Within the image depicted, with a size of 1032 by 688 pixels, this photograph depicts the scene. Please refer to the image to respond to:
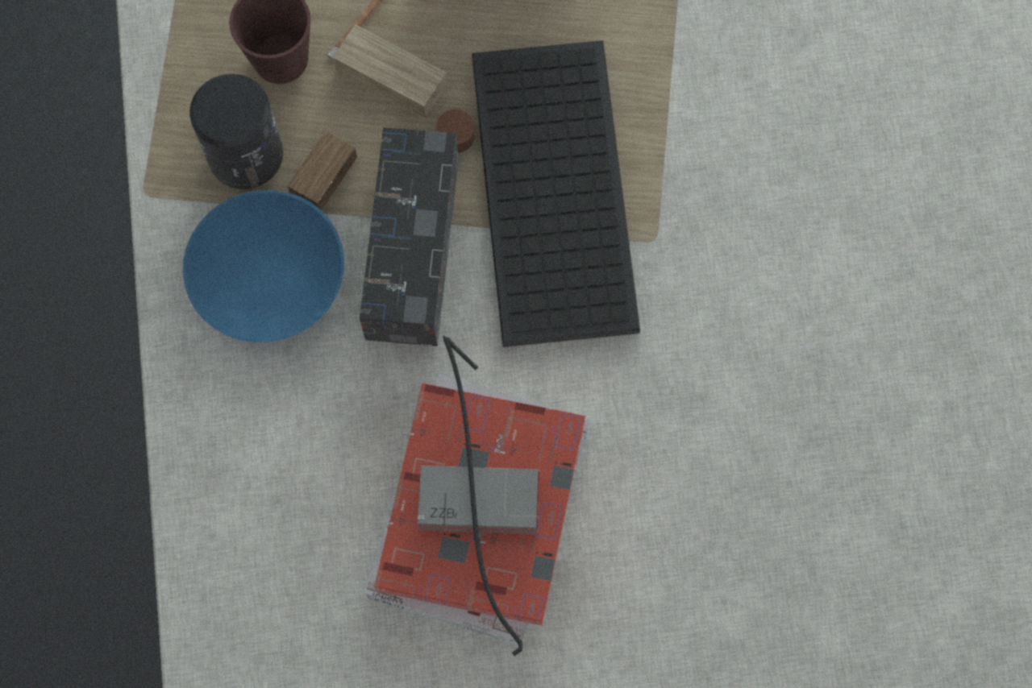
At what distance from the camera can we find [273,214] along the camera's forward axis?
1872mm

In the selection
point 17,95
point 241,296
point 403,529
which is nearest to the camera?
point 403,529

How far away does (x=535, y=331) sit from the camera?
6.015ft

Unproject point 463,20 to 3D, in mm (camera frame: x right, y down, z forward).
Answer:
(-52, -321, 1946)

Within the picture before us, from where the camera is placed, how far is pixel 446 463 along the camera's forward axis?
176.4cm

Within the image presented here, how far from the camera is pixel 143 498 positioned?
262.7cm

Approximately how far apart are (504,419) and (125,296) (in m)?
1.084

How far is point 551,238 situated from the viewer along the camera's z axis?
185.8 centimetres

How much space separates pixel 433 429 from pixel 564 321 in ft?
0.547

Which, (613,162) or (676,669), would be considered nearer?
(676,669)

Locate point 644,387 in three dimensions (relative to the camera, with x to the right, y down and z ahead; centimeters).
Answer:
(12.0, 4.1, 183.1)

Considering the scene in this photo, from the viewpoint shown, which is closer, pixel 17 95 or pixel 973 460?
pixel 973 460

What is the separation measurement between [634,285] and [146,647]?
1038 mm

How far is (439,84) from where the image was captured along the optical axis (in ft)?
6.236

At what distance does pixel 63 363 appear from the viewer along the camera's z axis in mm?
2684

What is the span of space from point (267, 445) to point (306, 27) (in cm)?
39.6

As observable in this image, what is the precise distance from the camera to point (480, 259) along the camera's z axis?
6.139 feet
